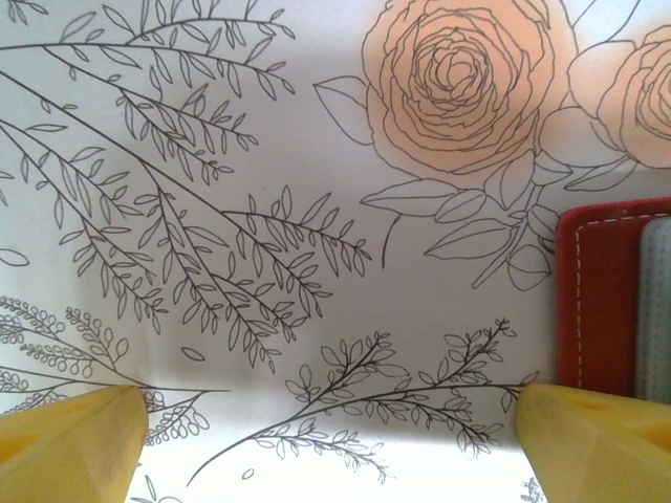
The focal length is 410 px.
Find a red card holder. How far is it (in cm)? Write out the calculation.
Pixel: (600, 235)
Endpoints: (580, 387), (617, 202)
Span in pixels = sqrt((617 - 580)^2 + (387 - 202)^2) = 189 px
Actual span: about 4.0 cm
Depth = focal length * actual span / span in pixels = 410 * 4.0 / 189 = 8.7 cm
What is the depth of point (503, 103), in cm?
8.0
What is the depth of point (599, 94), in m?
0.078
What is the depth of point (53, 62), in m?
0.085
